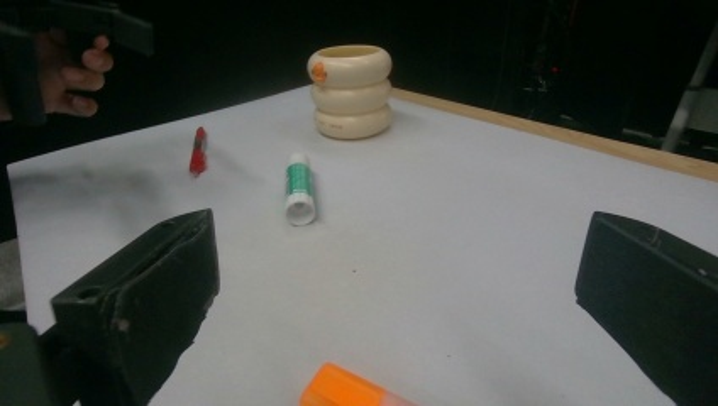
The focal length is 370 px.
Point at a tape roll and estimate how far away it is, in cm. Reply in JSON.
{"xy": [344, 65], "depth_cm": 41.4}
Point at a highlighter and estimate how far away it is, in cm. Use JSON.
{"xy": [337, 388], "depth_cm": 17.4}
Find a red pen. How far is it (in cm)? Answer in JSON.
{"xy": [198, 163], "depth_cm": 41.8}
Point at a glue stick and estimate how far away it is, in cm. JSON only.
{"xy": [300, 190], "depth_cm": 31.7}
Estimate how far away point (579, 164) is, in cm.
38.0
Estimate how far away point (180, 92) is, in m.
0.752
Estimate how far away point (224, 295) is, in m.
0.250
